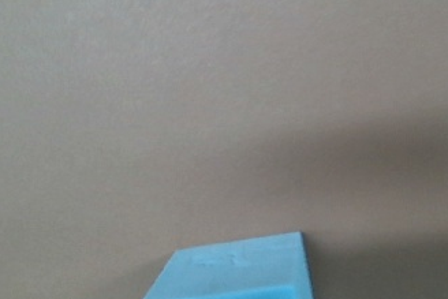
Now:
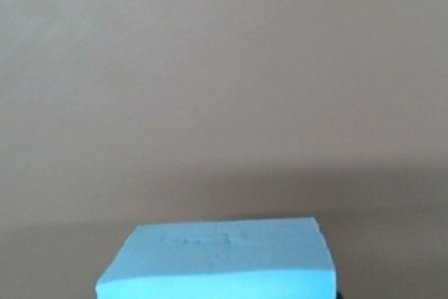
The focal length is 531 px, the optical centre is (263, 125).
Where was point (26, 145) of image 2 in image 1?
[181, 39]
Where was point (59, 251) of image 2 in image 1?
[231, 149]
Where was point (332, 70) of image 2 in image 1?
out of view
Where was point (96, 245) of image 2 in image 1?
[268, 137]
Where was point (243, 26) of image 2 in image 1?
out of view
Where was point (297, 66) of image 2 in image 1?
out of view
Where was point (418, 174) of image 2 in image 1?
out of view
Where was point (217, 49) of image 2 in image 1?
out of view
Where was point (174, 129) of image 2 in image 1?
out of view
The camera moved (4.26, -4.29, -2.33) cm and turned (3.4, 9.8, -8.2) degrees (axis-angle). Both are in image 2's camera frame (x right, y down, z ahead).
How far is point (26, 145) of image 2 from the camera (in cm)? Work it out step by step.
Same point in image 1: (181, 39)
Lens distortion: small
With the camera's turn undone = (181, 39) rotated by (-3.4, -9.8, 8.2) degrees = (98, 50)
Shift in y = 50 − 145 = -95 px
Pixels from centre = 50 − 125 = -75 px
Depth = (focal length × move down − pixels from centre × move ahead) / shift = (531 × (-4.29) − (-75) × (-2.33)) / (-95) = (-2277.99 − 174.75) / (-95) = -2452.74 / (-95) = 25.8 cm
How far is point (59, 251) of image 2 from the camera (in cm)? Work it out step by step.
Same point in image 1: (231, 149)
Lens distortion: small
With the camera's turn undone = (231, 149) rotated by (-3.4, -9.8, 8.2) degrees = (132, 170)
Shift in y = 170 − 251 = -81 px
Pixels from centre = 170 − 125 = 45 px
Depth = (focal length × move down − pixels from centre × move ahead) / shift = (531 × (-4.29) − 45 × (-2.33)) / (-81) = (-2277.99 − (-104.85)) / (-81) = -2173.14 / (-81) = 26.8 cm
